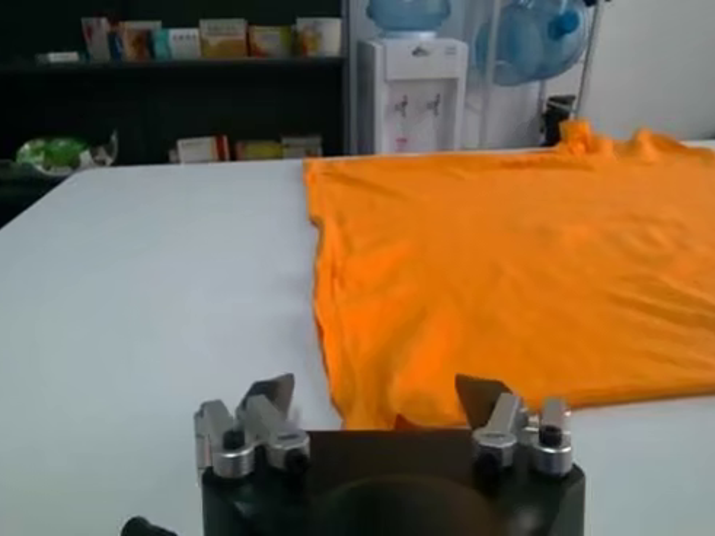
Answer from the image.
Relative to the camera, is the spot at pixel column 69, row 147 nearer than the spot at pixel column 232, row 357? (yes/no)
no

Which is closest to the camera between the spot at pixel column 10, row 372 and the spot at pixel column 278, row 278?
spot at pixel column 10, row 372

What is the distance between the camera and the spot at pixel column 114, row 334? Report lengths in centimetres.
29.5

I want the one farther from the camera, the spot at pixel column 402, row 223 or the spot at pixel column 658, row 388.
spot at pixel column 402, row 223

